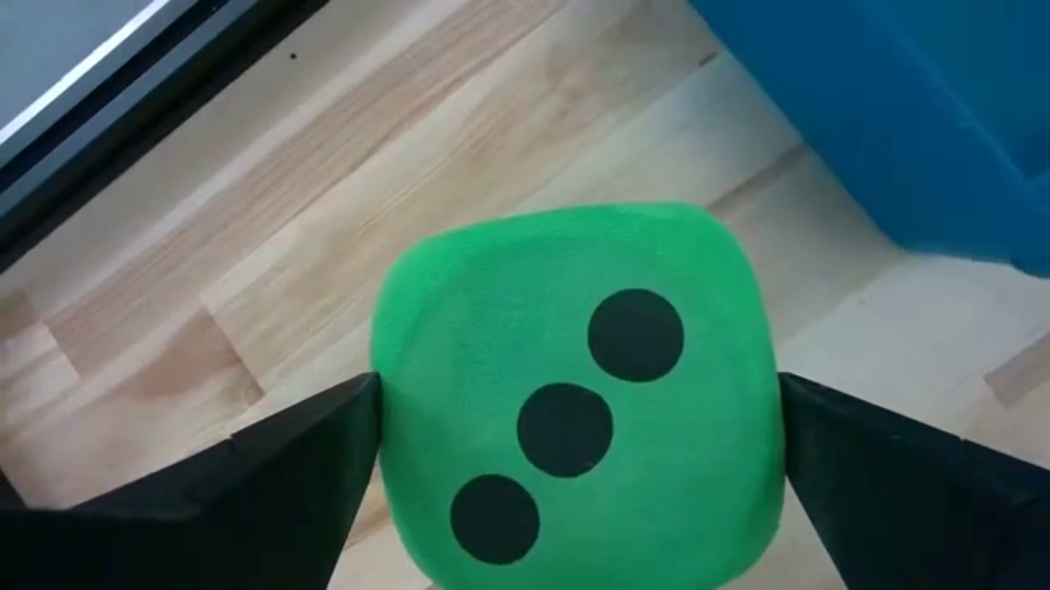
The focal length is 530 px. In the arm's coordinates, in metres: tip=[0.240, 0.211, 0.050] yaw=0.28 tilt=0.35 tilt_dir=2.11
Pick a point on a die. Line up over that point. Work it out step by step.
Die: pixel (571, 417)
Going straight down, the gripper lands at: (578, 392)
Offset right in the picture ~ -0.002 m
Offset up in the picture ~ -0.002 m
Picture right, in the arm's axes = (cos(yaw), sin(yaw)) = (cos(0.28), sin(0.28)) = (0.961, 0.276)
Picture up, in the arm's axes = (-sin(yaw), cos(yaw)) = (-0.276, 0.961)
Move = offset right * picture right + offset up * picture up = -0.002 * (0.961, 0.276) + (-0.002) * (-0.276, 0.961) = (-0.001, -0.002) m
Target = tip + move = (0.240, 0.211) + (-0.001, -0.002) = (0.239, 0.209) m
Length of the move = sqrt((-0.001)**2 + (-0.002)**2) = 0.002 m
Already lined up (within 0.02 m)? 0.002 < 0.02, so yes
